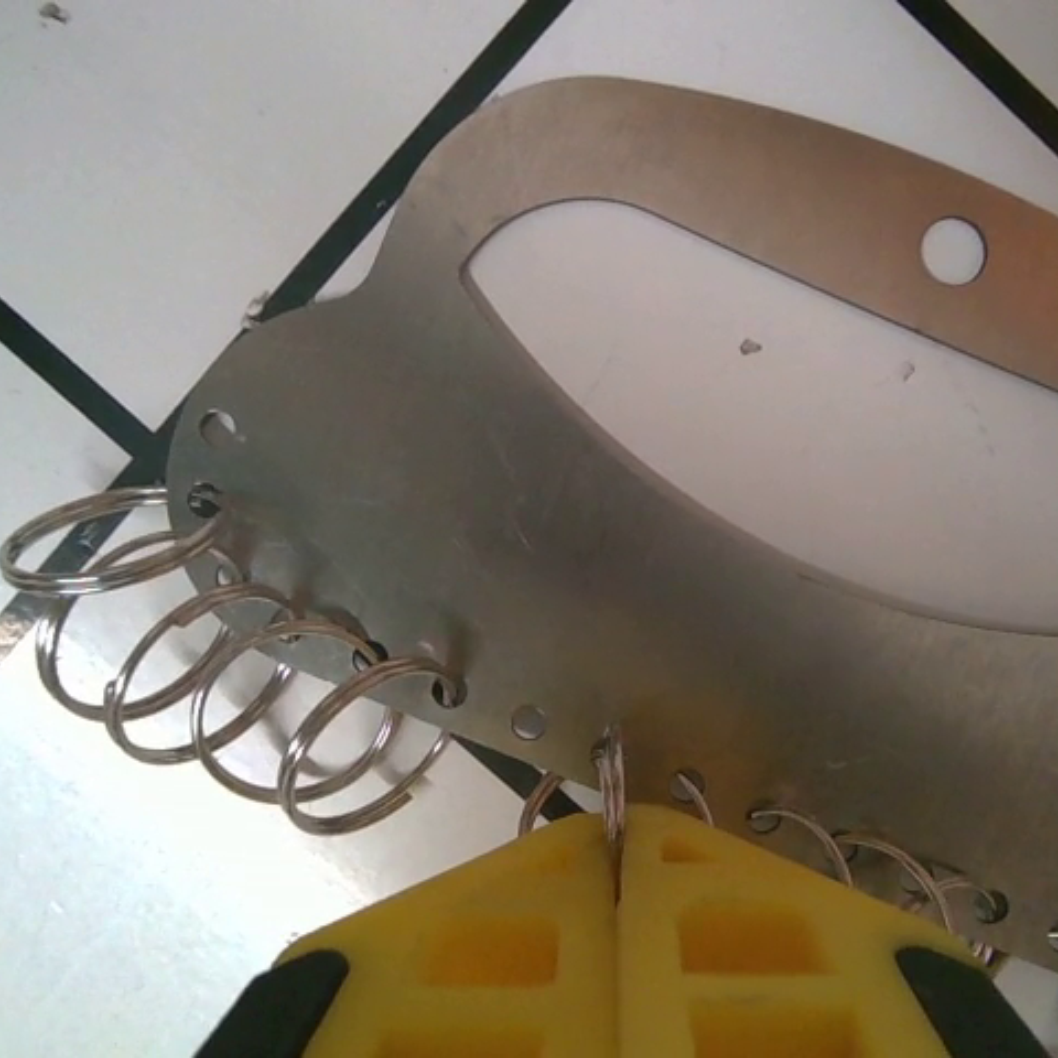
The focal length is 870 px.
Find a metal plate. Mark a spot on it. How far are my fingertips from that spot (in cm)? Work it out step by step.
Where the fingertips would meet: pixel (615, 859), depth ≈ 9.3 cm
Metal plate: pixel (413, 479), depth ≈ 10.4 cm
Ahead = object depth - fingertip depth = 10.4 - 9.3 = 1.1 cm
Right of the fingertips ≈ -2.4 cm
Down from the fingertips ≈ -4.1 cm
Total distance = √(ahead² + right² + down²) = √(1.1² + (-2.4)² + (-4.1)²) = 4.9 cm
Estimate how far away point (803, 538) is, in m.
0.10
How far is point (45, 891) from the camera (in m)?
0.11
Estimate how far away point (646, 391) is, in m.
0.10
